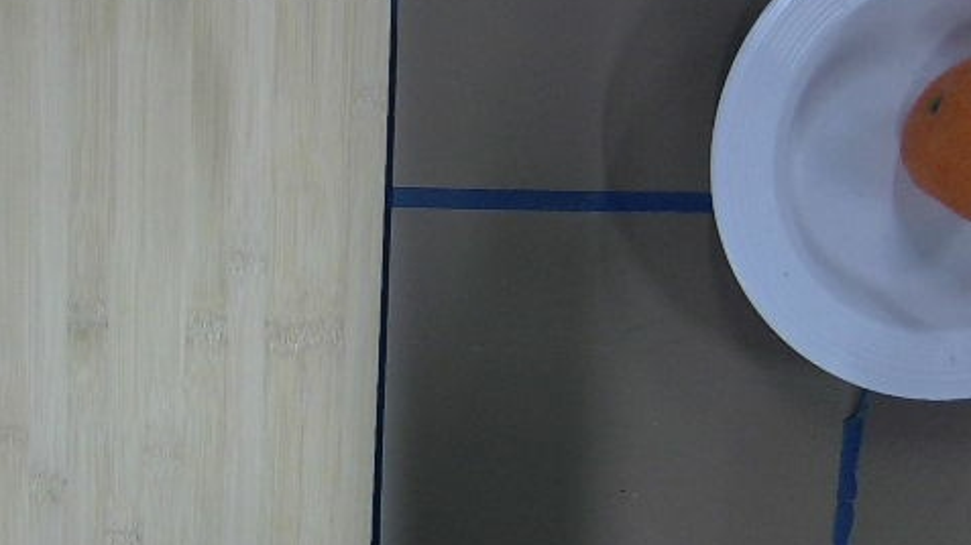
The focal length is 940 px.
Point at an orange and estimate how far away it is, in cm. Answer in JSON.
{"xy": [953, 133], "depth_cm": 40.7}
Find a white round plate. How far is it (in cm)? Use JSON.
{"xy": [868, 275], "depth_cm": 45.2}
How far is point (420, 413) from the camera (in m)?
0.468
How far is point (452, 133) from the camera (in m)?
0.451
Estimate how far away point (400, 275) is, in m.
0.459
